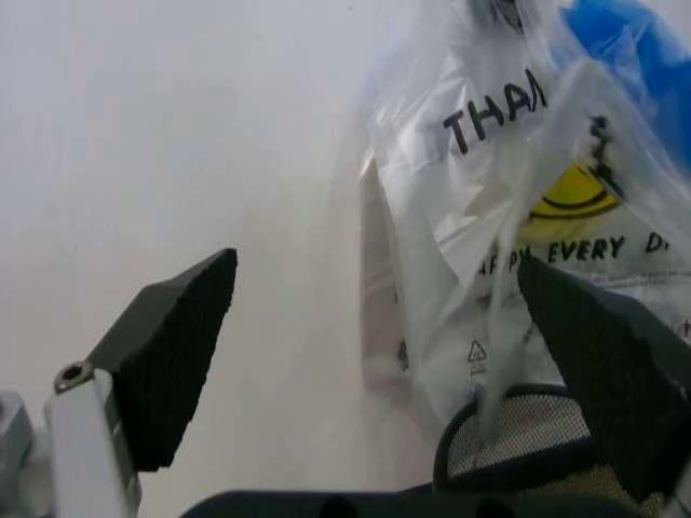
I want to know how far the spot at column 293, row 332 is from the camera. A rough figure will do.
43 cm.
Can you estimate how far the spot at column 296, row 454 is from the spot at column 293, row 332? A rough figure will do.
13 cm.
What's the camera depth reading for the spot at column 287, row 248? A rough figure will do.
41 cm.
Of the two, the spot at column 296, row 454 and the spot at column 334, row 165, which one is farther back?
The spot at column 296, row 454.
Which is closer: the spot at column 206, row 136, the spot at column 160, row 488?
The spot at column 206, row 136.
Along the viewing direction, how far away is the spot at column 181, row 486? A rough figure will do.
45 cm.
